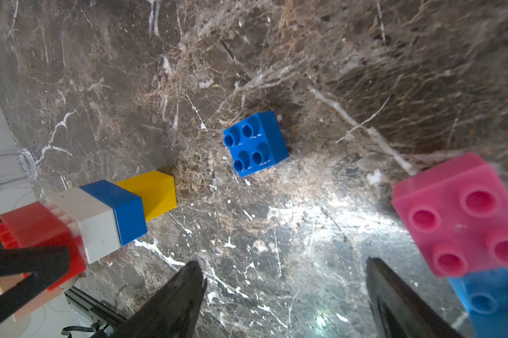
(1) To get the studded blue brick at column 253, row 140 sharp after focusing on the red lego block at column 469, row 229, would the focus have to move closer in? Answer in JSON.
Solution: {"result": "no"}
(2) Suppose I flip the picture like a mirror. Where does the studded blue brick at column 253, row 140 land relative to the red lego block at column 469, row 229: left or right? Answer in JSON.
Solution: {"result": "right"}
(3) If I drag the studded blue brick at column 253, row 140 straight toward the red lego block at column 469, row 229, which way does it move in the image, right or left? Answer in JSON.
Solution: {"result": "right"}
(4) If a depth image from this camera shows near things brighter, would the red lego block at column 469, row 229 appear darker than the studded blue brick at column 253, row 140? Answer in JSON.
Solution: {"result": "no"}
